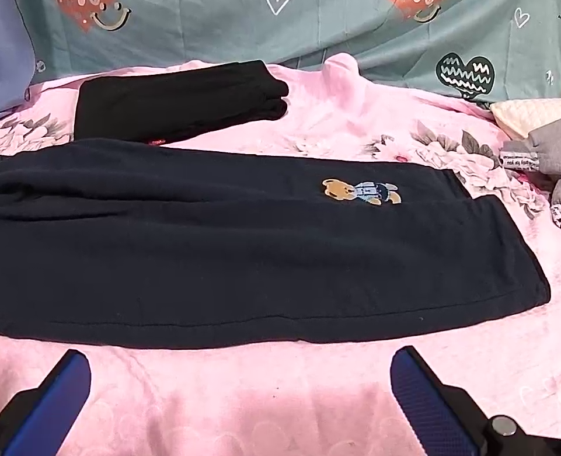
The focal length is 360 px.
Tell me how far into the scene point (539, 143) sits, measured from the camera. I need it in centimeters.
45.5 centimeters.
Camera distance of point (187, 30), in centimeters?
55.0 centimeters.
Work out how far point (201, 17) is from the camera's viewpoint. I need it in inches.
21.2 inches.
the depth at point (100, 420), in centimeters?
16.3 centimeters.
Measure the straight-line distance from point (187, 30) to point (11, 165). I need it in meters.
0.386 meters.
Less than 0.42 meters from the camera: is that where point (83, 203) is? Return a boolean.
True
